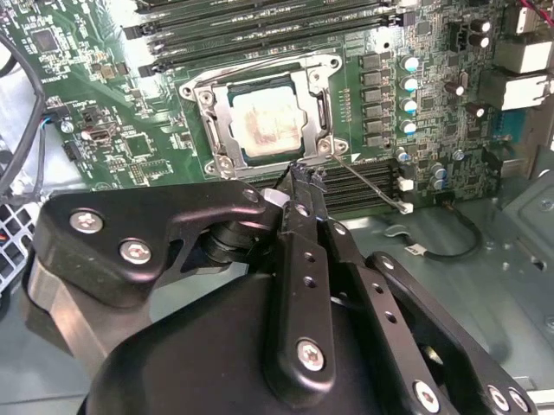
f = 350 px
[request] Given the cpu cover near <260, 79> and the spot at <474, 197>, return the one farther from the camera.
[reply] spot at <474, 197>
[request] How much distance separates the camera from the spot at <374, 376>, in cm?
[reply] 7.1
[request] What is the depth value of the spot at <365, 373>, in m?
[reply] 0.073
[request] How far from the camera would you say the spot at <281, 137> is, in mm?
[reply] 227
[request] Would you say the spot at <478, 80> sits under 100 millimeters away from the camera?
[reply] No
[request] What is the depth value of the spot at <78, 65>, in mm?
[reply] 210
